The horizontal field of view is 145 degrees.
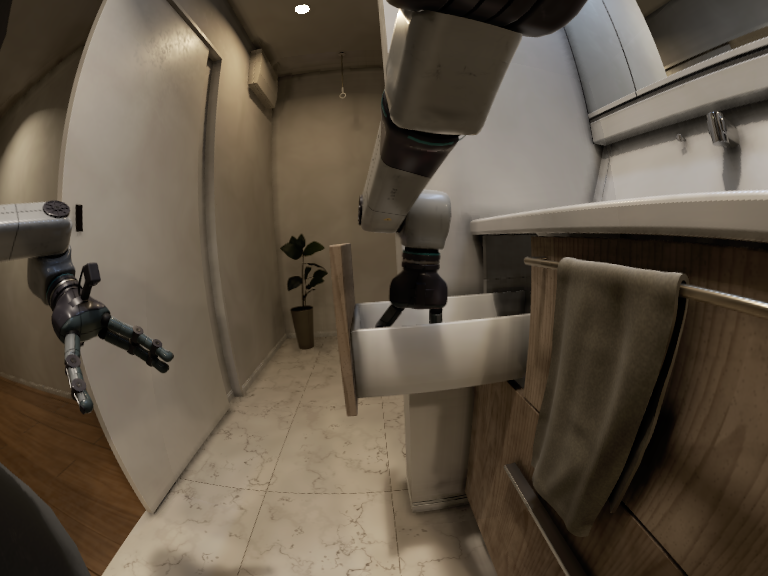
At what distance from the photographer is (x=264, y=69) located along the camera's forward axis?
5.571 feet

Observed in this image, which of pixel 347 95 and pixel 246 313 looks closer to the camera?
pixel 246 313

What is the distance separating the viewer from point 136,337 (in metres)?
0.31

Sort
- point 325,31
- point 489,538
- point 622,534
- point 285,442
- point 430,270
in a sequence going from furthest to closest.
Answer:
point 325,31, point 285,442, point 489,538, point 430,270, point 622,534

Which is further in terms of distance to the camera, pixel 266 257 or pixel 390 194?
pixel 266 257

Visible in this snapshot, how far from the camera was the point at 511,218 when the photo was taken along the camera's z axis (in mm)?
426

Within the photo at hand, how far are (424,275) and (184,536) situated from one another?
3.369ft

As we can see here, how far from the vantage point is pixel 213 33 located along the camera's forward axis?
1.04 metres

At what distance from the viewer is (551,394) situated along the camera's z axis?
0.949ft

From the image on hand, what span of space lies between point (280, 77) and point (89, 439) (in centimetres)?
303.4

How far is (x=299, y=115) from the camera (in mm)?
2265

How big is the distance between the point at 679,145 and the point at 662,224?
19.02 inches

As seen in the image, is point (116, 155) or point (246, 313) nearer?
point (116, 155)

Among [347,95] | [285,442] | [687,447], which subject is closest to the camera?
[687,447]

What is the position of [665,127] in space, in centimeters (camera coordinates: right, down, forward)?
(60.5, -34.5, 38.2)

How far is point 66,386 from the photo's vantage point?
1.15 m

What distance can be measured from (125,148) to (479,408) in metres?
1.31

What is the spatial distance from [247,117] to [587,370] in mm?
2243

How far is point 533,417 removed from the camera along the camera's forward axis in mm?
393

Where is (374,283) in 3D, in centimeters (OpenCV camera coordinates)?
(-7.9, -3.8, 253.2)

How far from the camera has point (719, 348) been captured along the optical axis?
11.1 cm

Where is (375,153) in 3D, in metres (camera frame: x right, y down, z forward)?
(-0.009, -0.137, 0.289)

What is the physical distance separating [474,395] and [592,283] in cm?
53.5
